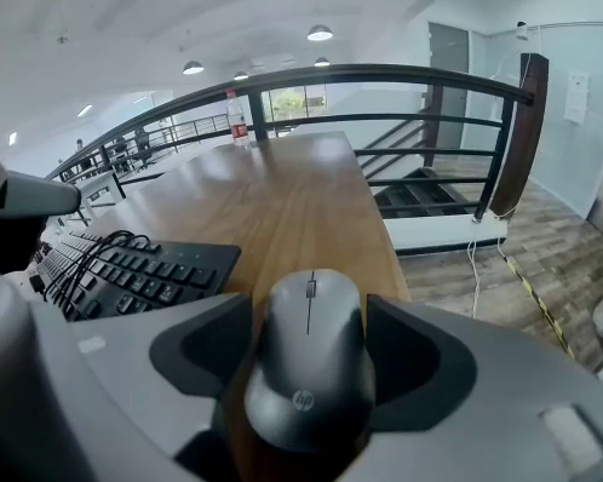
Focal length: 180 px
Camera-to-spot at x=195, y=56 range? Report lengths in centimeters. Answer in JSON. Answer: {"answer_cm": 333.8}
Camera-to-spot at x=194, y=96 range? Report lengths in centimeters. Answer in JSON. Answer: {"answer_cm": 66.1}
Camera-to-spot at x=426, y=247 range? Report lengths in centimeters. Answer in JSON. Answer: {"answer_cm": 101.0}
Camera-to-spot at x=455, y=216 range? Report lengths in centimeters. Answer in JSON. Answer: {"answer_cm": 112.4}
Camera-to-spot at x=444, y=223 range? Report lengths in centimeters. Answer in JSON. Answer: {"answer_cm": 109.5}
Camera-to-mouse at x=309, y=371 range? Report lengths in centimeters. Answer in JSON. Answer: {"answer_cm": 7.3}
When you look at this photo, can you tell me which of the two, the spot at x=423, y=92 or the spot at x=336, y=240, is positioned farther away from the camera that took it? Answer in JSON. Answer: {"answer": "spot at x=423, y=92"}
The spot at x=444, y=223 is how far from the spot at x=423, y=92? Report lengths in centimeters. Answer in JSON. Answer: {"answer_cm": 175.5}
